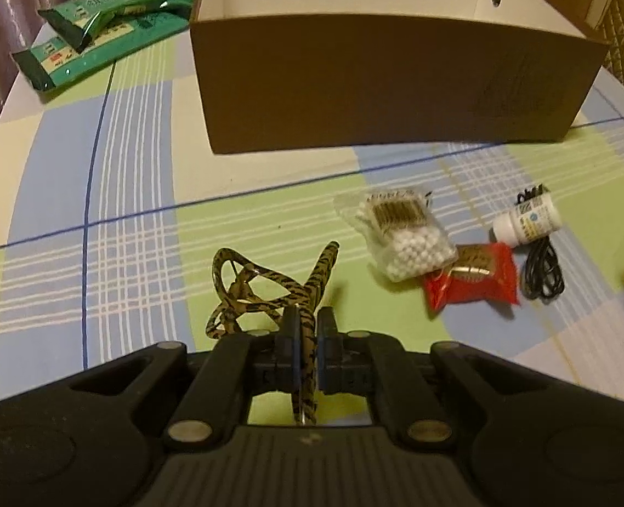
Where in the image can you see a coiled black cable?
(543,272)

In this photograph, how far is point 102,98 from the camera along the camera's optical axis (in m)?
0.353

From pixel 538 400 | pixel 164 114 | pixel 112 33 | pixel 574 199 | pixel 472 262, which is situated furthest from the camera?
pixel 112 33

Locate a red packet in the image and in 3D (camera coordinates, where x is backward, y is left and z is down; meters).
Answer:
(475, 280), at (-0.228, -0.096, 0.017)

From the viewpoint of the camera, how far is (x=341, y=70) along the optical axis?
0.258 m

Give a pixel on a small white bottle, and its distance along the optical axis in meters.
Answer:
(527, 217), 0.246 meters

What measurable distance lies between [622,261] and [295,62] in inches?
11.85

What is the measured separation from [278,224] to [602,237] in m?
0.267

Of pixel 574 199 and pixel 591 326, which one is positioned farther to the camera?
pixel 574 199

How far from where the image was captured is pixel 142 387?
0.244 ft

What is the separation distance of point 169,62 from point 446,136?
297 millimetres

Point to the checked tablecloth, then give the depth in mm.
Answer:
(143,206), 284 mm

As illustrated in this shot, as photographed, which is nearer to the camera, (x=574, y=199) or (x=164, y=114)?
(x=574, y=199)

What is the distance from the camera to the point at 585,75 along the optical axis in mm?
272

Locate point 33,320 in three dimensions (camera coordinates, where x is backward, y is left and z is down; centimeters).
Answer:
(-22.8, 18.8, 5.0)

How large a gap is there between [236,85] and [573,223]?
286 mm

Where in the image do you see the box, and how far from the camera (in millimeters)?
(390, 80), 269 millimeters

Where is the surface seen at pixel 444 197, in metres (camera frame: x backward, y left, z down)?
(-0.302, -0.102, -0.042)

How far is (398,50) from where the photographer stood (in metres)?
0.247

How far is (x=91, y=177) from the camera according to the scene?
0.975 feet

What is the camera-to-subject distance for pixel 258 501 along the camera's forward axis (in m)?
0.049

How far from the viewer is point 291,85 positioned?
0.265 meters
